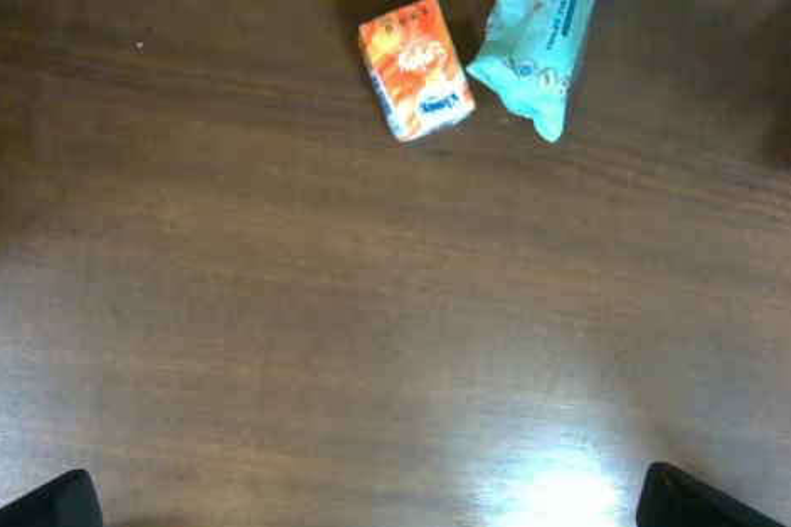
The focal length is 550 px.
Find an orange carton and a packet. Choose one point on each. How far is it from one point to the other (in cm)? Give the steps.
Orange carton: at (408, 47), depth ≈ 34.1 cm
Packet: at (527, 61), depth ≈ 33.7 cm
Gap in the image plane ≈ 7.5 cm
Depth gap = 34.1 - 33.7 = 0.4 cm
Straight-line distance = sqrt(gap in the image plane^2 + depth gap^2) = sqrt(7.5^2 + 0.4^2) = 7.5 cm
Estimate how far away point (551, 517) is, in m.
0.429
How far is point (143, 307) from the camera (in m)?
0.363
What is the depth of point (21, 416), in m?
0.359
